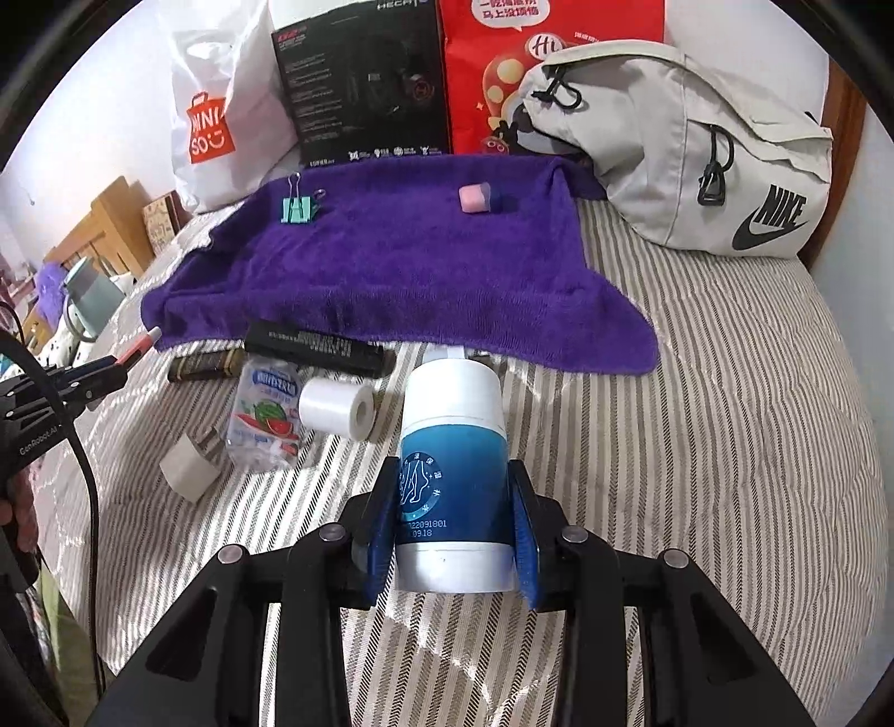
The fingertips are 1 inch off the bed.
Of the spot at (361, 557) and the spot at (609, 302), the spot at (361, 557) is higher.
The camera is 6 inches above the bed.
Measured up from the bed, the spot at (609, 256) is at 0 inches.
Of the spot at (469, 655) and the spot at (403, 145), the spot at (403, 145) is higher.
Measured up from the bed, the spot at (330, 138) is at 2 inches.
